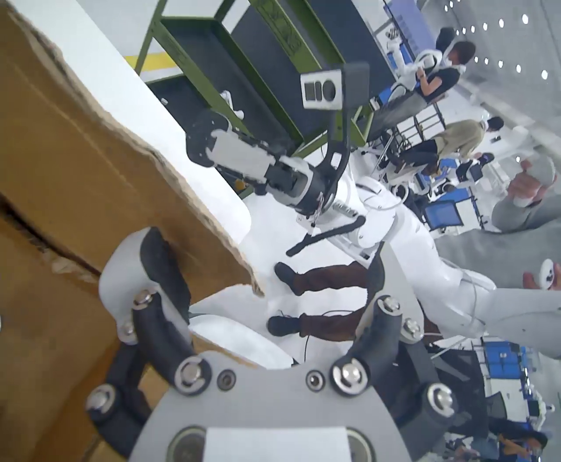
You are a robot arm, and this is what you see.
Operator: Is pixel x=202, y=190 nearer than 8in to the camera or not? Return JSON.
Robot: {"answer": false}
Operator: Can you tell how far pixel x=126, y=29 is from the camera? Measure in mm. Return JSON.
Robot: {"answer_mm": 1057}
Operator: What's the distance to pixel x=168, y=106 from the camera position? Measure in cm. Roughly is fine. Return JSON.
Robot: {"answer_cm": 97}
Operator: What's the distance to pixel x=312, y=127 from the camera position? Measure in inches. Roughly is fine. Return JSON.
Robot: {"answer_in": 44}
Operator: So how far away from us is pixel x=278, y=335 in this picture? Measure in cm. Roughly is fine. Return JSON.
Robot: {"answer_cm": 118}
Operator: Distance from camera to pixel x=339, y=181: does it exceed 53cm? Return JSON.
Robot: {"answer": false}
